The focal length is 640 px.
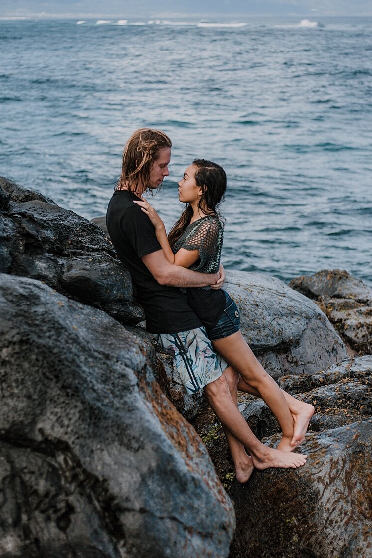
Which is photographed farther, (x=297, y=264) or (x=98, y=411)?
(x=297, y=264)

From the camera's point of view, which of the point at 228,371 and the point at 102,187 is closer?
the point at 228,371

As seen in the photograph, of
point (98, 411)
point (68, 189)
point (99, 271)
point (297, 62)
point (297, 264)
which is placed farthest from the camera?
point (297, 62)

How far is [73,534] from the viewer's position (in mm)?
3578

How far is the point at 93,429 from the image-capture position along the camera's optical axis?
3.71 m

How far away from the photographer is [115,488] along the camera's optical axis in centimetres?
361

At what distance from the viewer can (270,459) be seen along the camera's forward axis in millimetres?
5174

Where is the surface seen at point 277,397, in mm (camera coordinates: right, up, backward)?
(772, -993, -5417)

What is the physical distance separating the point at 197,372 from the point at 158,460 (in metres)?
1.42

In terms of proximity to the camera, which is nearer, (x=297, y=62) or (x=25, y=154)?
(x=25, y=154)

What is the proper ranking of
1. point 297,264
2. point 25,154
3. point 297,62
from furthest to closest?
point 297,62 > point 25,154 > point 297,264

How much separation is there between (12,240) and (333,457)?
10.0 ft

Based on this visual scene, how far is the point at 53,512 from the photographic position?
3597mm

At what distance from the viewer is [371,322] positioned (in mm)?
10512

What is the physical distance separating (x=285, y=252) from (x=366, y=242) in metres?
2.89

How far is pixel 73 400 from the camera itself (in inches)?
147

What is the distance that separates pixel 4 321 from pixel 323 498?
9.12 feet

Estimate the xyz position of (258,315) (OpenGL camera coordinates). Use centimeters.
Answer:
(95, -47, -833)

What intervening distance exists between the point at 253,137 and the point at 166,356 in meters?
27.9

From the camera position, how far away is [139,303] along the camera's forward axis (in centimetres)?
534

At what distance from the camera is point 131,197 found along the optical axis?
16.6 ft

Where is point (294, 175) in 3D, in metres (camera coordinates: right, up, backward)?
(4.50, 4.31, -26.25)

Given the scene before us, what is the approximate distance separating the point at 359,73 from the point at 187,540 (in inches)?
2438
